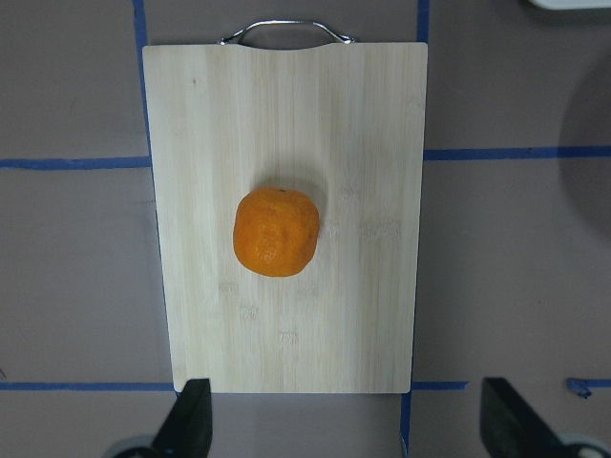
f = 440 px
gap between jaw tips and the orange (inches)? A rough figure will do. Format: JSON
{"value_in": 8}
